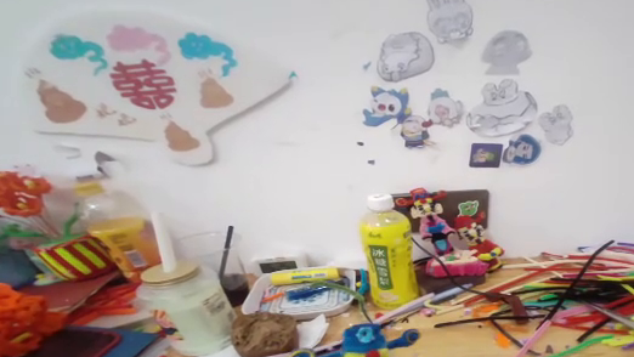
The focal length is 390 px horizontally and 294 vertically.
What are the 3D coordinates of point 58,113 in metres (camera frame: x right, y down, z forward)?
(-0.293, -0.092, 0.613)

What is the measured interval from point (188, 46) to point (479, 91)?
344mm

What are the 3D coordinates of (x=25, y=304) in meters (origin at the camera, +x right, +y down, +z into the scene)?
(-0.301, 0.188, 0.496)

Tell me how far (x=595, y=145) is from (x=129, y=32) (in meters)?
0.60

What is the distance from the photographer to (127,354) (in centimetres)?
47.5

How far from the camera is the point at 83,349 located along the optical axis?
19.40 inches

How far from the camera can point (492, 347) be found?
14.16 inches

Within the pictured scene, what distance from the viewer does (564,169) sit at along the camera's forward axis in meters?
0.51

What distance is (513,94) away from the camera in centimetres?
48.7

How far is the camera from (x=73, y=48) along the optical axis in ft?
1.90

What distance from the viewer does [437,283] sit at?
0.48m

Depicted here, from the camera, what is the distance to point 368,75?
1.702 feet

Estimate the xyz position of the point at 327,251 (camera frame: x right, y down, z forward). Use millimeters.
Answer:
(18, 153, 619)

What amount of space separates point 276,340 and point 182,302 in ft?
0.38

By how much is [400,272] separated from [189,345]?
26.4cm

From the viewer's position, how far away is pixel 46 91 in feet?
1.99
